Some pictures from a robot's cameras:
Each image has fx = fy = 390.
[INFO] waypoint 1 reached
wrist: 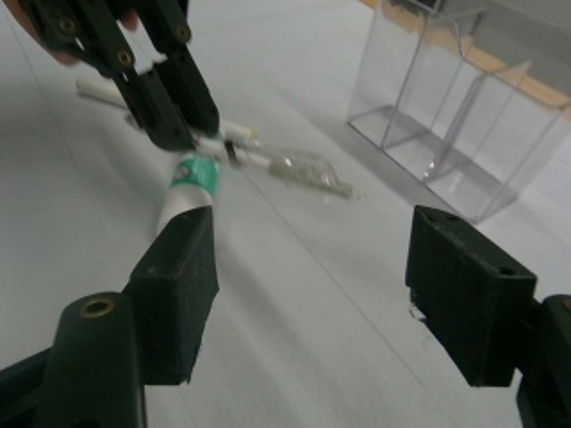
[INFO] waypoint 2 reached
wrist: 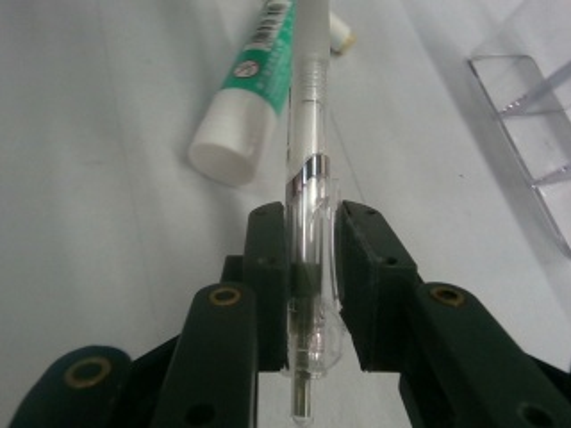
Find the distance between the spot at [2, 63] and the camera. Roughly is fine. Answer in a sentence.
From the look of it, the spot at [2, 63] is 14 cm from the camera.
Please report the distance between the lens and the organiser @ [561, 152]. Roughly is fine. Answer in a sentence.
The camera sees the organiser @ [561, 152] at a depth of 22 cm.
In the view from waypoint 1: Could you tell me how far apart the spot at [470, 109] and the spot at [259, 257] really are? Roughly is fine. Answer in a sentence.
The straight-line distance between the spot at [470, 109] and the spot at [259, 257] is 14 cm.
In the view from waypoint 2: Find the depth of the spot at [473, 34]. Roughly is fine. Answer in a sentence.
Along the camera's viewing axis, the spot at [473, 34] is 24 cm out.
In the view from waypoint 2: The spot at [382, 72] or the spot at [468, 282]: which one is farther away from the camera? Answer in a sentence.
Of the spot at [382, 72] and the spot at [468, 282], the one sitting further away is the spot at [382, 72].
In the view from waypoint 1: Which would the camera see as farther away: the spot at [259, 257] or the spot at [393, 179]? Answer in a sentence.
Of the spot at [259, 257] and the spot at [393, 179], the more distant from the viewpoint is the spot at [393, 179].
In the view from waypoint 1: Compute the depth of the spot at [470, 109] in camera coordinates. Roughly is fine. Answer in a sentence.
From where the picture was taken, the spot at [470, 109] is about 22 cm away.
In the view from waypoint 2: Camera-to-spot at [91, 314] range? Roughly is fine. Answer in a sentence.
The distance between the camera and the spot at [91, 314] comes out to 12 cm.
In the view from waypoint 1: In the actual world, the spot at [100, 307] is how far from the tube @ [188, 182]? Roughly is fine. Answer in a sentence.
A string stretched from the spot at [100, 307] to the tube @ [188, 182] would measure 15 cm.
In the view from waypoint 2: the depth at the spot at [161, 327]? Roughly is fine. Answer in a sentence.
Looking through the camera, the spot at [161, 327] is about 13 cm away.
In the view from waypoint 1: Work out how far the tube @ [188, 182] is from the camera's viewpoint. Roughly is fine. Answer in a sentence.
From the lens, the tube @ [188, 182] is about 21 cm away.
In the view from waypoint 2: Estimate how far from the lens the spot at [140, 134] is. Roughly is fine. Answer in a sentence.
The range from the camera to the spot at [140, 134] is 15 cm.
